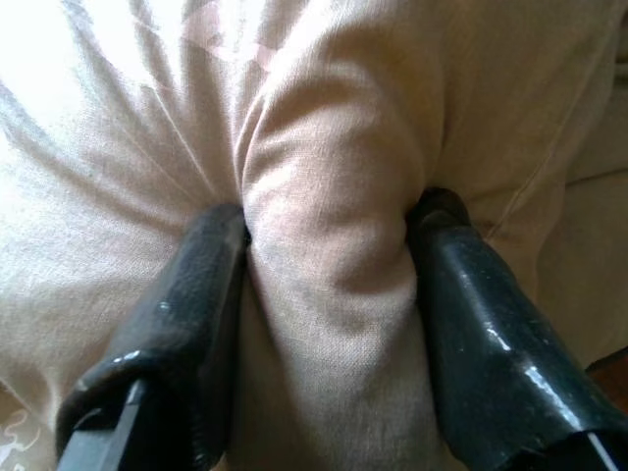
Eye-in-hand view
depth from camera for pixel <86, 90>
Answer: Pixel <86, 90> appears at a camera distance of 9.9cm.
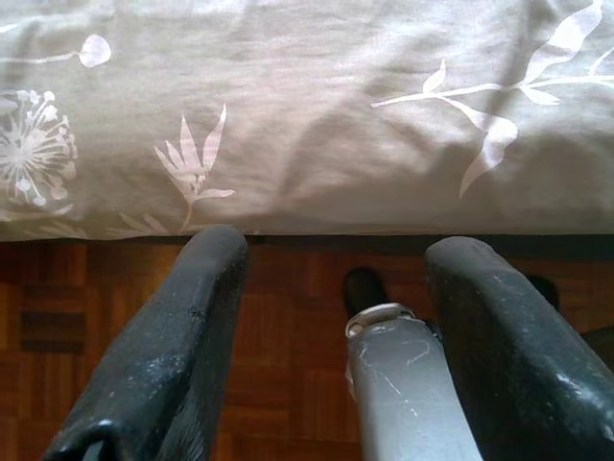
depth from camera for pixel <466, 221>
Answer: Pixel <466, 221> appears at a camera distance of 27.4cm.
